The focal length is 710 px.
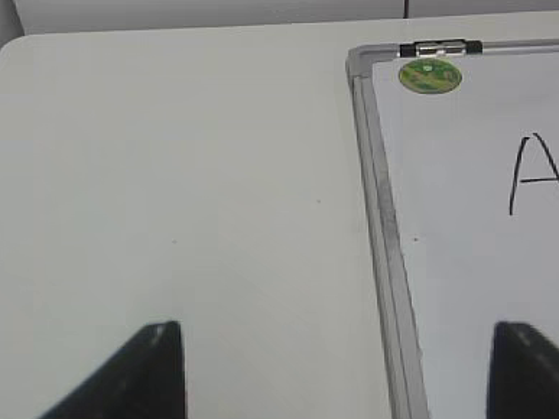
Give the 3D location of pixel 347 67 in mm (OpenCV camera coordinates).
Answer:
(62, -130, 642)

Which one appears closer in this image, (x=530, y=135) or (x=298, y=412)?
(x=298, y=412)

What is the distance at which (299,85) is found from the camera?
2.065 ft

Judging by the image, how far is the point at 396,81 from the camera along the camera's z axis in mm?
620

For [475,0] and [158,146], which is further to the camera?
[475,0]

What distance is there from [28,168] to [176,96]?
0.459 ft

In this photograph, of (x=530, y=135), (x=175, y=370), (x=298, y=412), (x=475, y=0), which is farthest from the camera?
(x=475, y=0)

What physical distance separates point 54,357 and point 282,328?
0.139 meters

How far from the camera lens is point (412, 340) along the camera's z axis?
1.407 feet

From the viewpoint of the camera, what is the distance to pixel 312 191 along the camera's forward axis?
1.742 feet

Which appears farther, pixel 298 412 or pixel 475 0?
pixel 475 0

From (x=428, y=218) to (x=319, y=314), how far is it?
110 millimetres

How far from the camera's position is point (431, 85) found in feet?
2.006

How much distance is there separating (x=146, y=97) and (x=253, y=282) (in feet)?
0.782

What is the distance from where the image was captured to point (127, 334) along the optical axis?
17.74 inches

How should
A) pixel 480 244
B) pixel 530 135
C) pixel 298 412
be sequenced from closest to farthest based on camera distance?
pixel 298 412
pixel 480 244
pixel 530 135

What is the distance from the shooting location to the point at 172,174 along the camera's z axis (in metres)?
0.555

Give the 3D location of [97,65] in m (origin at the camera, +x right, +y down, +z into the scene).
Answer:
(-0.170, -0.135, 0.672)

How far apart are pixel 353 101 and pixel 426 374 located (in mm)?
272

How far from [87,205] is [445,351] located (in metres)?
0.280

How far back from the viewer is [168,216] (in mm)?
522

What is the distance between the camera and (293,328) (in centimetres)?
44.5

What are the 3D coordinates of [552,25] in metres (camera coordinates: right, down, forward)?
(0.264, -0.178, 0.674)
